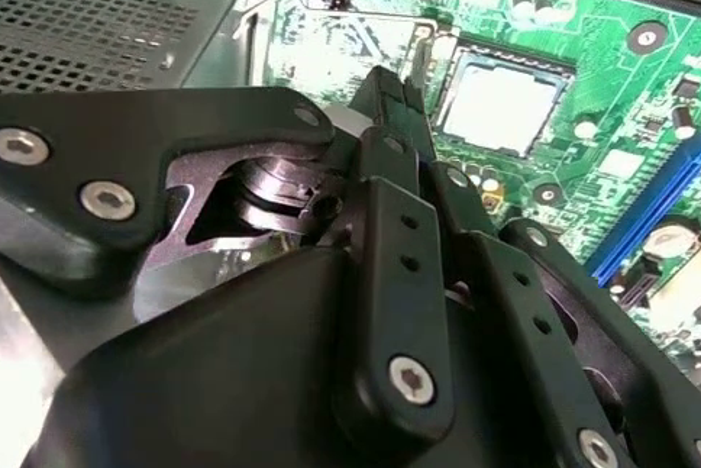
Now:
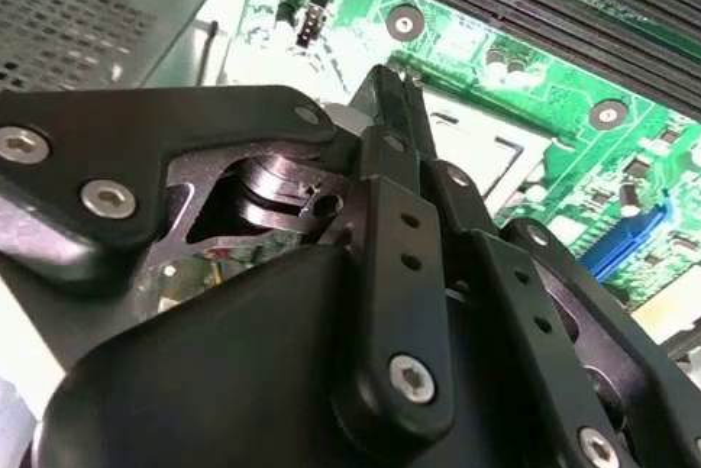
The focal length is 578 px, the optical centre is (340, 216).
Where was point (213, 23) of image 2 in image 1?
[253, 13]
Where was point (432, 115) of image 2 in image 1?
[469, 65]
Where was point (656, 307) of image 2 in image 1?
out of view
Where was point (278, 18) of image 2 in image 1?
out of view
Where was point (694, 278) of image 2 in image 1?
out of view
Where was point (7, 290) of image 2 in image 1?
on the gripper
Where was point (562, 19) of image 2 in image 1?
out of view
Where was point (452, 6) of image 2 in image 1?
out of view
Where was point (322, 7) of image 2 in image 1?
out of view
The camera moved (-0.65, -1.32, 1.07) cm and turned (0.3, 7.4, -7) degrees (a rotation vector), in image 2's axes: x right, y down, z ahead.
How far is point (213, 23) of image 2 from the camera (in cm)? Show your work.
In image 1: (253, 13)
Lens distortion: small
Without the rotation = (253, 13) rotated by (-0.3, -7.4, 7) degrees = (201, -3)
Parallax in y = -3 - 23 = -26 px
Pixels from centre = -3 - 216 = -219 px
Depth = (focal length * move down - pixels from centre * move ahead) / parallax = (578 * (-1.32) - (-219) * 1.07) / (-26) = (-762.96 - (-234.33)) / (-26) = -528.63 / (-26) = 20.3 cm
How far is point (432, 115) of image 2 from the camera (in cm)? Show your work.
In image 1: (469, 65)
Lens distortion: small
Without the rotation = (469, 65) rotated by (-0.3, -7.4, 7) degrees = (409, 83)
Parallax in y = 83 - 115 = -32 px
Pixels from centre = 83 - 216 = -133 px
Depth = (focal length * move down - pixels from centre * move ahead) / parallax = (578 * (-1.32) - (-133) * 1.07) / (-32) = (-762.96 - (-142.31)) / (-32) = -620.65 / (-32) = 19.4 cm
